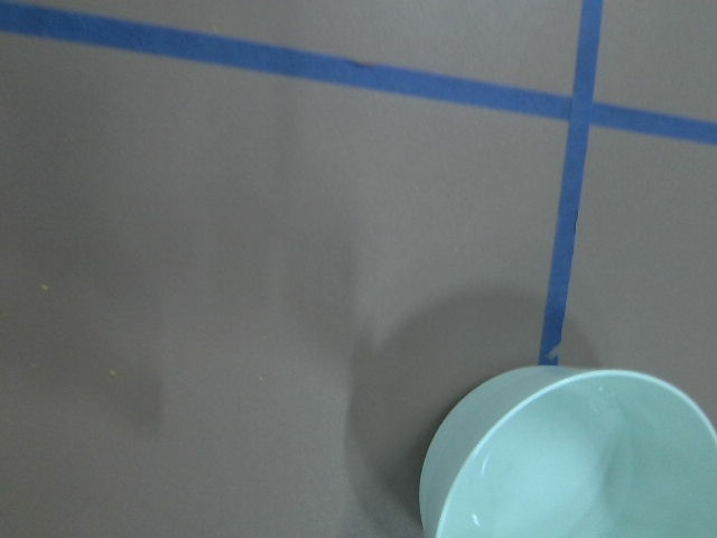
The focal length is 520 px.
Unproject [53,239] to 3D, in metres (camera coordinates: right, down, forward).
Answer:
(-0.103, -0.011, 0.174)

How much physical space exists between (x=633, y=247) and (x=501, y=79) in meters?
0.094

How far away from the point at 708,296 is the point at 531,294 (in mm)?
92

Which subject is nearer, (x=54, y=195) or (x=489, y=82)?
(x=54, y=195)

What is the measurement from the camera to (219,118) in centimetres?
18.2

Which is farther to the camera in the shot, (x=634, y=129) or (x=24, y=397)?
(x=634, y=129)

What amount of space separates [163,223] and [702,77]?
233mm

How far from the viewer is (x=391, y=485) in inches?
8.42

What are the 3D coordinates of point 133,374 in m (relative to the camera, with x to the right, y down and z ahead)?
(-0.080, 0.037, 0.185)

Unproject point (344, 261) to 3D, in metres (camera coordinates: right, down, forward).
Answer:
(-0.005, -0.004, 0.199)

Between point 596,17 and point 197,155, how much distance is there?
0.168 meters

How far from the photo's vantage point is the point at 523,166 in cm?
21.1

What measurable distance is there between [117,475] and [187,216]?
0.319ft

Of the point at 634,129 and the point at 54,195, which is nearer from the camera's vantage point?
the point at 54,195

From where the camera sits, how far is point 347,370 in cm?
20.4

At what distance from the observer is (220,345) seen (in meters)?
0.191

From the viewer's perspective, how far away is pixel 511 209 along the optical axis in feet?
0.696

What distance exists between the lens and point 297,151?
190mm

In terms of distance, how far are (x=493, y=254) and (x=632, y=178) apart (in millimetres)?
72

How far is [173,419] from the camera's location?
0.624 feet

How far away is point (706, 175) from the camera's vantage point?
0.232 metres
